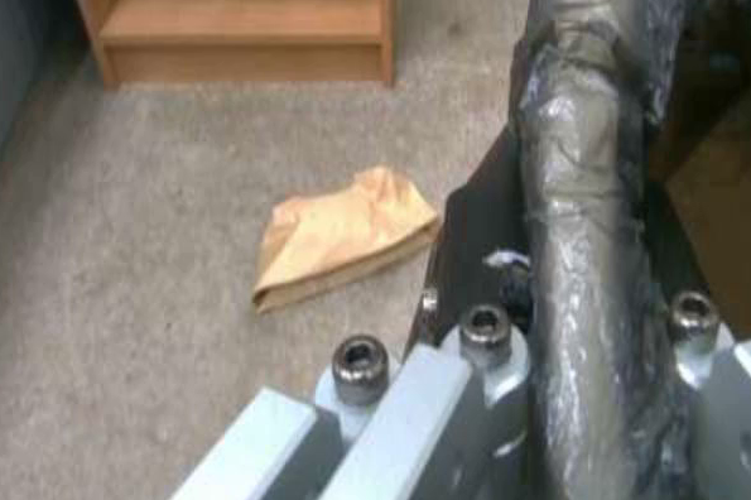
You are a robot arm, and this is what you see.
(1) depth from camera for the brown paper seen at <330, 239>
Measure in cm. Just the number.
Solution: 63.4
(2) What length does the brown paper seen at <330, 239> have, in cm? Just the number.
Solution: 17.8
